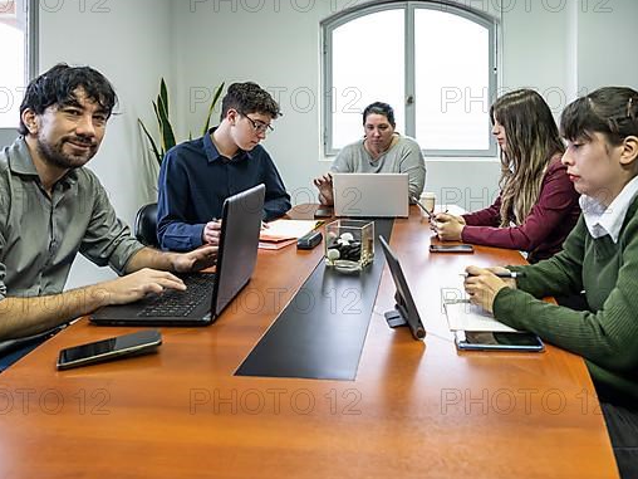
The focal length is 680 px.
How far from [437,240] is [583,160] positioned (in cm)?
102

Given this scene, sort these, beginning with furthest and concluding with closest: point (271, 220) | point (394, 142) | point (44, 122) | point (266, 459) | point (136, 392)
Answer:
point (394, 142) → point (271, 220) → point (44, 122) → point (136, 392) → point (266, 459)

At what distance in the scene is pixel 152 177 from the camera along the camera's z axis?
5.00 m

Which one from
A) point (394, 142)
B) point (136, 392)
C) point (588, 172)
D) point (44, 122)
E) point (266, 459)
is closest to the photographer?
point (266, 459)

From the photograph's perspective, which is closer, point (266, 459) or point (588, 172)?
point (266, 459)

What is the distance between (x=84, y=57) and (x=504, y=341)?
322 centimetres

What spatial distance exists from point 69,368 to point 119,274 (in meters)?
0.83

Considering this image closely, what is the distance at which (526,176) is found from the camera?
2.53 m

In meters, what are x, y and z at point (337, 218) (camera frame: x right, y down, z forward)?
(0.08, -0.10, 3.18)

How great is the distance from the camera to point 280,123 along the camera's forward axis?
5308 millimetres

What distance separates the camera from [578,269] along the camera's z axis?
180 cm

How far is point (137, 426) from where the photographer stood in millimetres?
977

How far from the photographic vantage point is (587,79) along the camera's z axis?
4760mm

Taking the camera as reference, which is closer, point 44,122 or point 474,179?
point 44,122

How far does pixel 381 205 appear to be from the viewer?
318cm

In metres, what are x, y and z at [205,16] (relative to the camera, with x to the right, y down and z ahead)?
(-0.89, -1.73, 5.29)

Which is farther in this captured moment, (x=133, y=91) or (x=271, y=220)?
(x=133, y=91)

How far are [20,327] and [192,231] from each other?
41.5 inches

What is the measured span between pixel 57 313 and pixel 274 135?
391 centimetres

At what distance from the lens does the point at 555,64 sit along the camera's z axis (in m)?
5.04

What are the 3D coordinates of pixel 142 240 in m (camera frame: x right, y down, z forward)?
(-0.85, 0.01, 3.26)

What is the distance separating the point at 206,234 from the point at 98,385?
4.09 feet

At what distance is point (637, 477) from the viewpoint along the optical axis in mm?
1242
